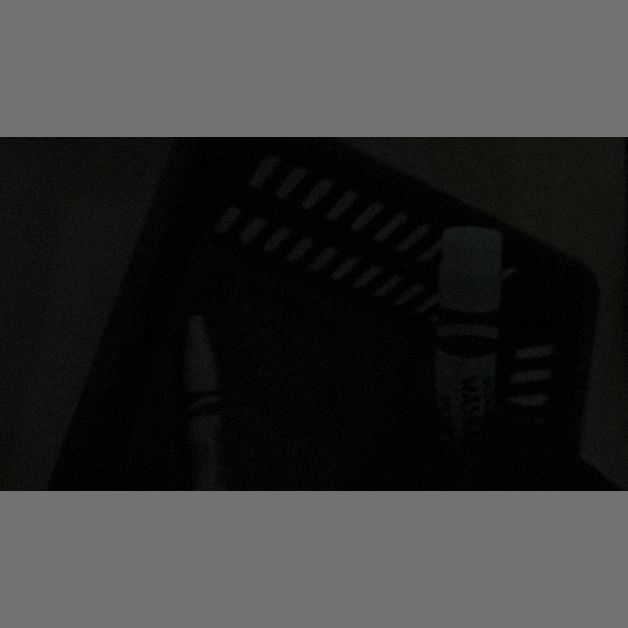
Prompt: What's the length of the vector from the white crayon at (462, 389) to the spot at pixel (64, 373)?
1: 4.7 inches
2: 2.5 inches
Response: 1

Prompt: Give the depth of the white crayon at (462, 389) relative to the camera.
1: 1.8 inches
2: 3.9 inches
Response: 2

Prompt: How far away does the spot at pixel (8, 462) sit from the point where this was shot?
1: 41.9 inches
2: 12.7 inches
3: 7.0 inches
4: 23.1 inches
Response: 3

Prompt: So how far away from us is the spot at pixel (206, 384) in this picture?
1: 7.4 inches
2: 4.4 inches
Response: 1

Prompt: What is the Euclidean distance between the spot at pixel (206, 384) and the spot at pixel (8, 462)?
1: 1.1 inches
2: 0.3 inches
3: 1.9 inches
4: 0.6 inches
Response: 3

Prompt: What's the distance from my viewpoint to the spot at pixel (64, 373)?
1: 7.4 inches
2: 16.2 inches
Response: 1

